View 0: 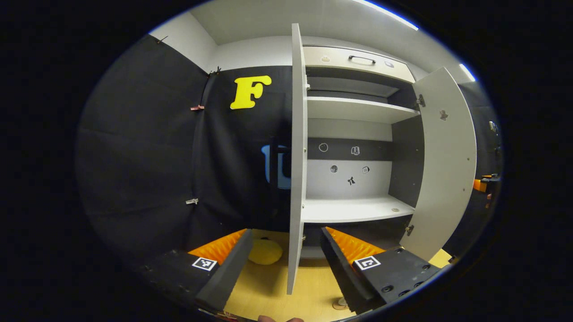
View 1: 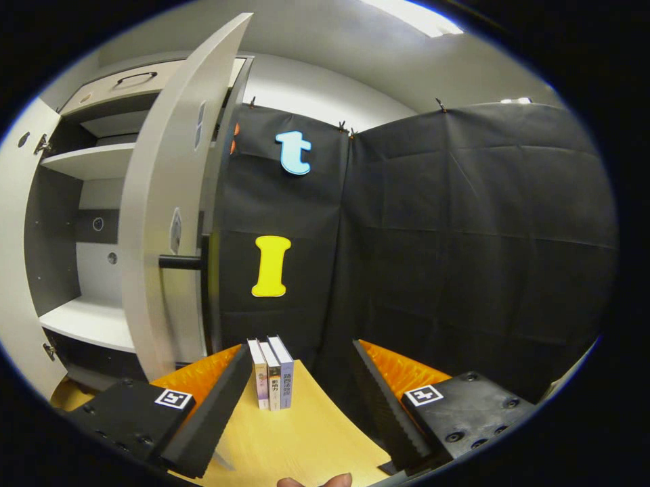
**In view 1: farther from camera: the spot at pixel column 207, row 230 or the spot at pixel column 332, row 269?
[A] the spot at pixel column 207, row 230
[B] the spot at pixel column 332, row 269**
B

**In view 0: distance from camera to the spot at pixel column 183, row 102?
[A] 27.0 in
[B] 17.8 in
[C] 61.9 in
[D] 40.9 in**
A

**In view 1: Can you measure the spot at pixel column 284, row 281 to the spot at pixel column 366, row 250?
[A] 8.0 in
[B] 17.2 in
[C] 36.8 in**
B

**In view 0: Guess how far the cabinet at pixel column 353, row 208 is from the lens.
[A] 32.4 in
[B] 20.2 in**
B

